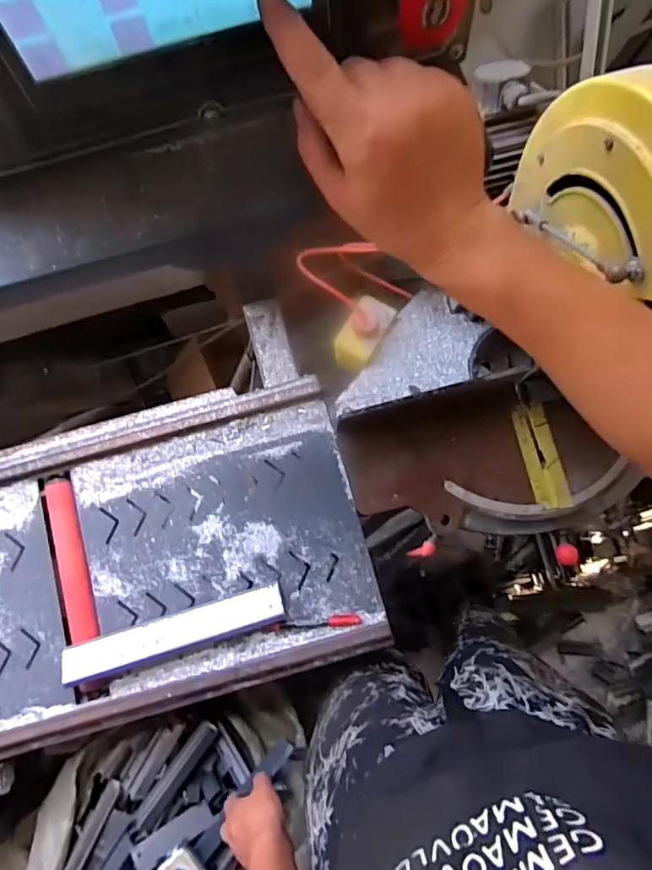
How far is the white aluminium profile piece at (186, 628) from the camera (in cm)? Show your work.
Edges: (61, 671), (283, 600)
Physical size across the view ≈ 32.7 cm
Apparent size = √((283 - 61)² + (671 - 600)²) = 233 px
Focal length ≈ 520 px
Distance from the camera = focal length × physical size / apparent size = 520 × 32.7 / 233 = 73.0 cm
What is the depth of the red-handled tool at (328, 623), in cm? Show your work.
Edges: (268, 627), (362, 619)
Physical size across the view ≈ 13.3 cm
Apparent size = √((362 - 268)² + (627 - 619)²) = 94 px
Distance from the camera = focal length × physical size / apparent size = 520 × 13.3 / 94 = 73.6 cm
